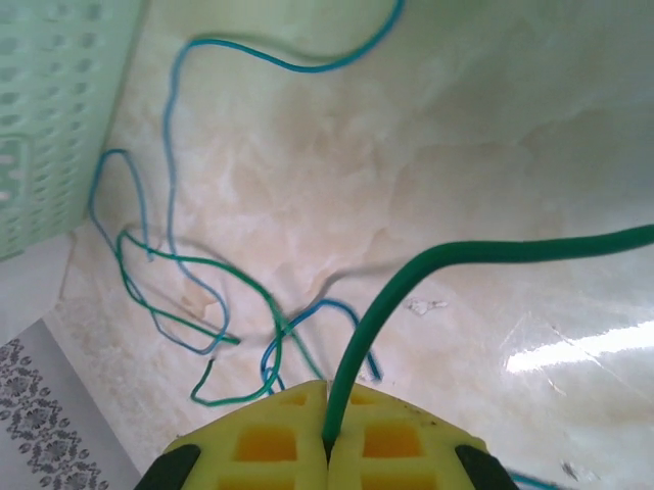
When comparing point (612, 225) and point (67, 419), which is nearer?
point (612, 225)

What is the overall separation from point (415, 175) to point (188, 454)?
0.316 ft

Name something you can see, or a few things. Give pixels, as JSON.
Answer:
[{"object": "green cable", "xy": [409, 270]}]

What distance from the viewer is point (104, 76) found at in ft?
0.63

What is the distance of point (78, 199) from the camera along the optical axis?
28.5 centimetres

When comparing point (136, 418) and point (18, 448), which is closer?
point (136, 418)

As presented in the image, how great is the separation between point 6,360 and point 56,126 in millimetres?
624

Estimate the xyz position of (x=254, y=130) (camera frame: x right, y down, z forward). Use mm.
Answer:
(-29, -48, 161)

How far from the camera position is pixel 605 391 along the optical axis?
0.11 m

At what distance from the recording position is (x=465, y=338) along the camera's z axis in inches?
5.35

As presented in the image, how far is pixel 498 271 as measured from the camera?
0.12 meters

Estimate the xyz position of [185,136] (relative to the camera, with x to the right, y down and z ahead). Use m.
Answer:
(-0.068, -0.054, 0.193)

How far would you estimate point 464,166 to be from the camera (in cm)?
11.3

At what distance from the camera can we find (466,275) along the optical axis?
126 millimetres

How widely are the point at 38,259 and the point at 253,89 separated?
0.939ft

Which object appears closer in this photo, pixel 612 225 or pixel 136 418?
pixel 612 225

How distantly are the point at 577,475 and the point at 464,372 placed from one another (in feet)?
0.15

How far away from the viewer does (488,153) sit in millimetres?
108
